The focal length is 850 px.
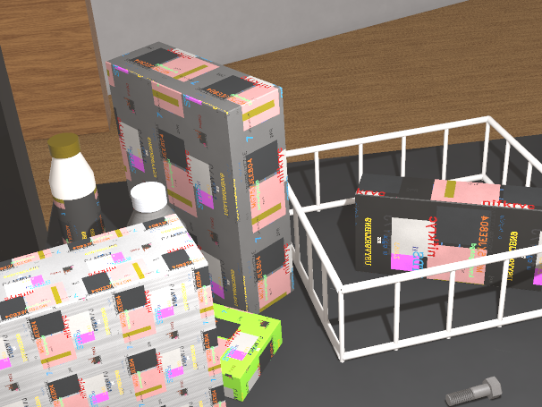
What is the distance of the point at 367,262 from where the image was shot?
83.9 cm

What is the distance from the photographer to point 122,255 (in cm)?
54.4

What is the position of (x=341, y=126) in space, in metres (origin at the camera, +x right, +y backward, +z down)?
(0.246, -2.972, -0.270)

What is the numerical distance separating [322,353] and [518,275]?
20.7 centimetres

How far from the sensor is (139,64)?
0.773 m

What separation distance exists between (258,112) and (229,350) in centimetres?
20.3

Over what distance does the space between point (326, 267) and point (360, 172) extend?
0.235 m

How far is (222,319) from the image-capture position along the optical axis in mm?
755

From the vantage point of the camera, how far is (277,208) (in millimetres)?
766

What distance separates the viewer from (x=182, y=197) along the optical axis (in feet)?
2.578

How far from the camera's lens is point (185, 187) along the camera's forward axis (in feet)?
2.538

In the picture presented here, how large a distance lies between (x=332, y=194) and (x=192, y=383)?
0.439 meters

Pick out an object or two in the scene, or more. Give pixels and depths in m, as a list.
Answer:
- bottle [73, 190]: 0.837 m
- box [451, 228]: 0.793 m

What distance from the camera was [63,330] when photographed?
0.513 meters

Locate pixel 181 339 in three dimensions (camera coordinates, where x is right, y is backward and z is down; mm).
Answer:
(-59, -554, 89)
